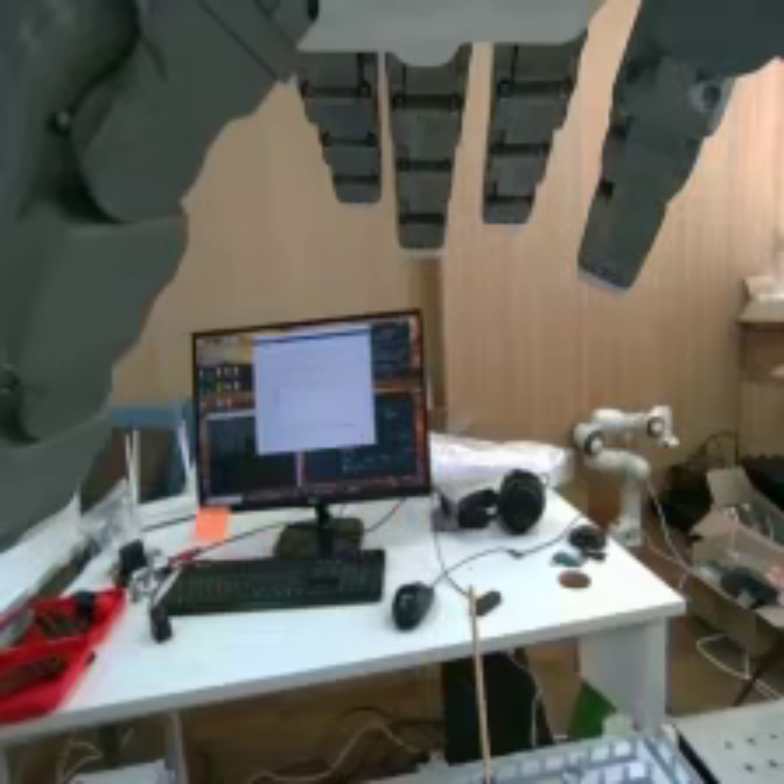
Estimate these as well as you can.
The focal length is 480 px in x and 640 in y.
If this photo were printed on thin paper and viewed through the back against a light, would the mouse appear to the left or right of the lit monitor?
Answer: Left
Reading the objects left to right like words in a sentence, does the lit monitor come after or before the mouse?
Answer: Before
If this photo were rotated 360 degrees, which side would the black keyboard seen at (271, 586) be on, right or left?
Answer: Left
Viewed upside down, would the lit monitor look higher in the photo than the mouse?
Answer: No
